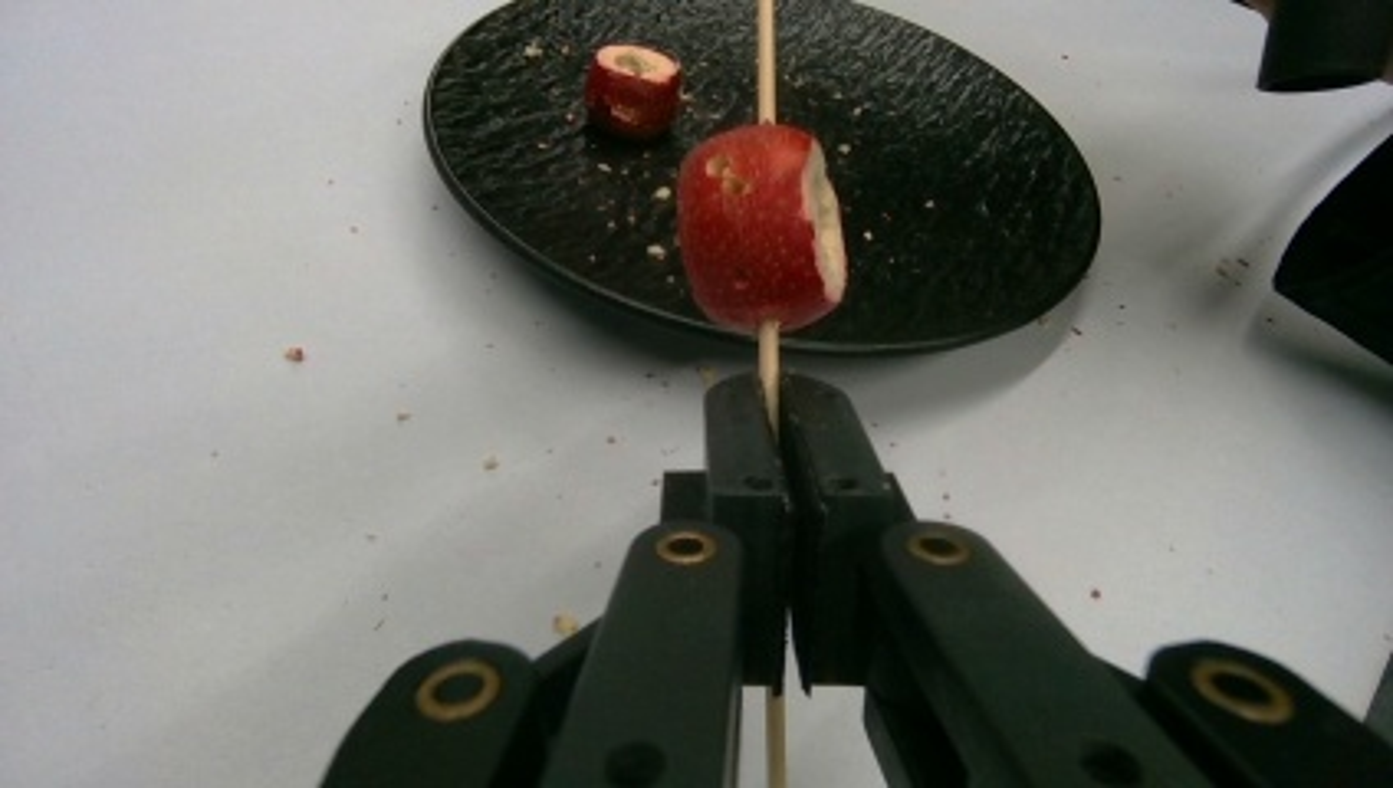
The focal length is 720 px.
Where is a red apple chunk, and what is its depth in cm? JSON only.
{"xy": [760, 231], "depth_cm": 8.6}
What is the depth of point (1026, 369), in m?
0.198
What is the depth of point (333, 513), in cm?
14.3
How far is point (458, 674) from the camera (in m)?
0.058
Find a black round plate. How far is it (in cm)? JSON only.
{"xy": [987, 215], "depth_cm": 22.1}
